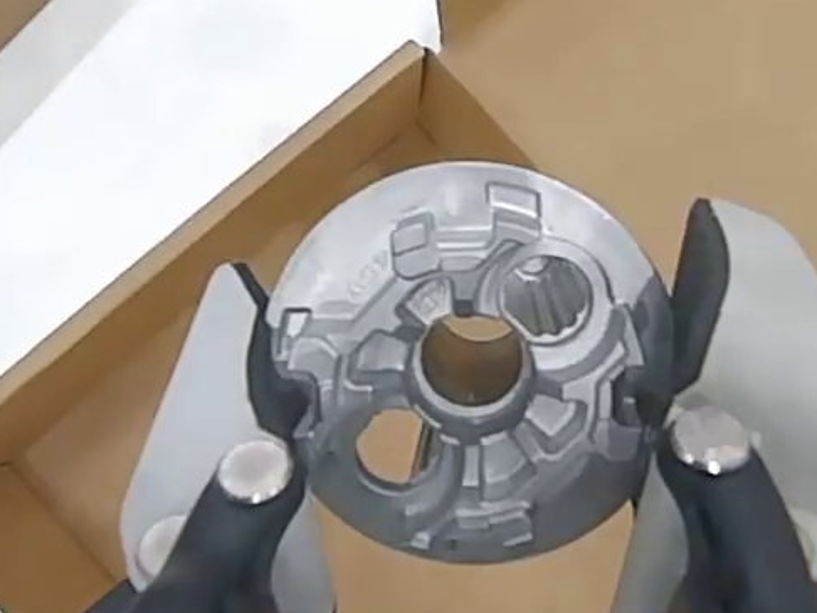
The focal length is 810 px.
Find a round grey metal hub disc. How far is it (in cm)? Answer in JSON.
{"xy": [473, 383], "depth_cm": 11.4}
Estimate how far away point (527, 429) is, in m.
0.11
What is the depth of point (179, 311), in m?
0.30
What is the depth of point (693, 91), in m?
0.25
